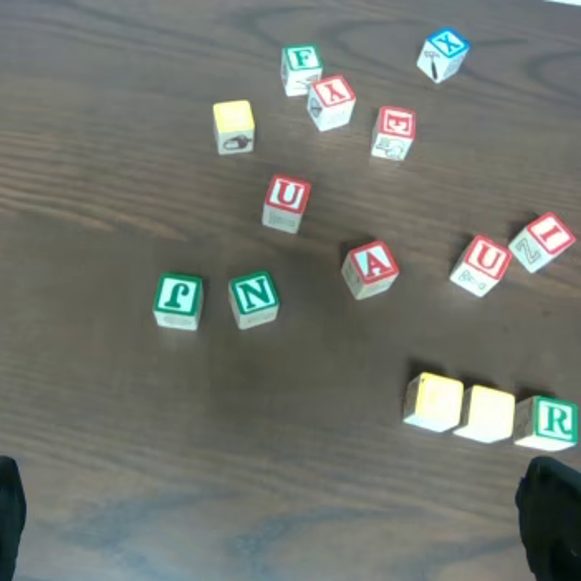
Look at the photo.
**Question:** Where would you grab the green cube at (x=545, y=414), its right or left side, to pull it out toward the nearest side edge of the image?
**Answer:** right

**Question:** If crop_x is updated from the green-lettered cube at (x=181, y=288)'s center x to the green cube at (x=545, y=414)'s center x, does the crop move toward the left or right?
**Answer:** right

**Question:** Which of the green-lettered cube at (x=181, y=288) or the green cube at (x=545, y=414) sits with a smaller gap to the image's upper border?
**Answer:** the green-lettered cube

